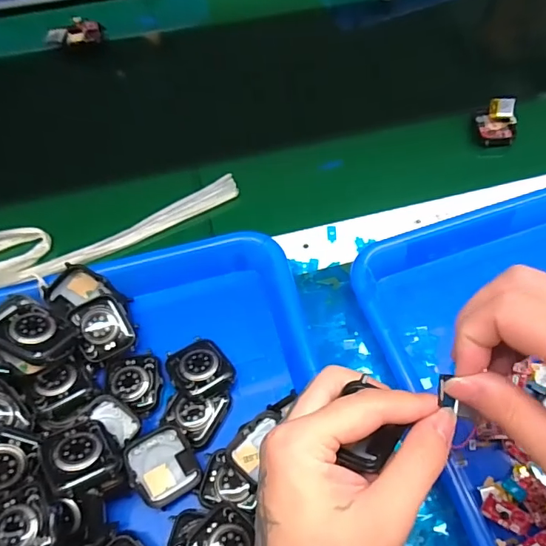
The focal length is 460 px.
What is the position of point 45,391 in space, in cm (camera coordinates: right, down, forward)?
(-14.1, 7.6, 30.8)

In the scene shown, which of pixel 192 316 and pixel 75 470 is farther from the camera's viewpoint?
pixel 192 316

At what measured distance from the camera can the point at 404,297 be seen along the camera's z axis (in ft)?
1.159

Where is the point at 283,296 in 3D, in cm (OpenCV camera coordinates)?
(0.9, 1.8, 33.6)

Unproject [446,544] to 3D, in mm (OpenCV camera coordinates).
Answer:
(108, 169, 262)

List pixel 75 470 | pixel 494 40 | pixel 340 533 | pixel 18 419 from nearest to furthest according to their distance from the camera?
pixel 340 533
pixel 75 470
pixel 18 419
pixel 494 40

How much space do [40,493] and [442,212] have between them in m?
0.348

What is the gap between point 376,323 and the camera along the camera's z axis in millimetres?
313

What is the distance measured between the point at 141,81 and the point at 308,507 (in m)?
1.319

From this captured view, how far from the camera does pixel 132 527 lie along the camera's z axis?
0.934ft

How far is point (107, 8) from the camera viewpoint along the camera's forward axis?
2.050ft

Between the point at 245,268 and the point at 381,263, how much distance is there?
106 millimetres

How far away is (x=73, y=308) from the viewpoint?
34.5 centimetres

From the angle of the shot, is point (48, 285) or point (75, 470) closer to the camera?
point (75, 470)

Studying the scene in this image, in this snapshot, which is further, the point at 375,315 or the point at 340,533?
the point at 375,315

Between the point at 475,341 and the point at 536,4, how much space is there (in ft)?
3.863

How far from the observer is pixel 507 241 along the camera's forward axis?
1.205 ft

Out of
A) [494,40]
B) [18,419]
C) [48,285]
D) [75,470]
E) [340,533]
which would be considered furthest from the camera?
[494,40]

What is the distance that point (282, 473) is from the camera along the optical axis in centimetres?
18.5

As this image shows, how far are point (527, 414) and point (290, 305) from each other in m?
0.180

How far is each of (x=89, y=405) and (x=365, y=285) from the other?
20.0cm

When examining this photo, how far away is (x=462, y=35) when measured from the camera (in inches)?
42.64

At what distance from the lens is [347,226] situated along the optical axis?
39.6 cm
